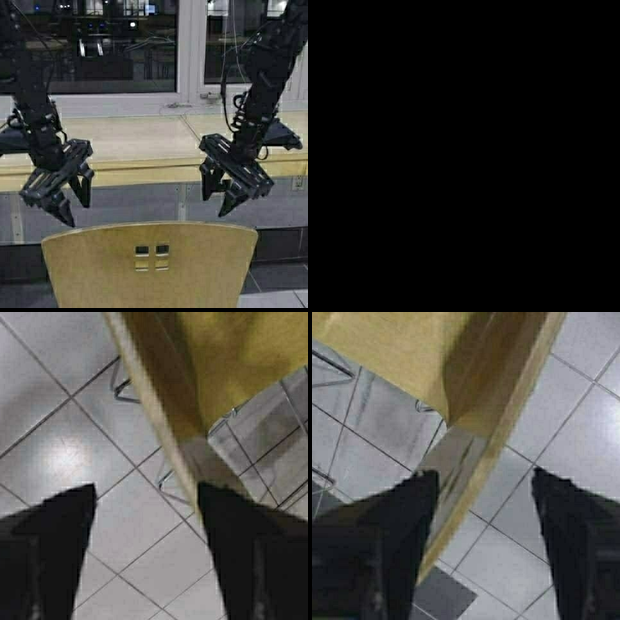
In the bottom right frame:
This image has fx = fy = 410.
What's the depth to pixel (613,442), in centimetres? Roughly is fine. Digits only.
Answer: 99
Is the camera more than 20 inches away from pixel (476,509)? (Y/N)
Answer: Y
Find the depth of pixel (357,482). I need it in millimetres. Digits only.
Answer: 1401
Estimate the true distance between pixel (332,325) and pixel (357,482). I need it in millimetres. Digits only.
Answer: 831
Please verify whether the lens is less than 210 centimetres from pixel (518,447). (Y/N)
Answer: Y
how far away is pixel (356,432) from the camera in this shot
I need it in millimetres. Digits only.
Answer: 1290
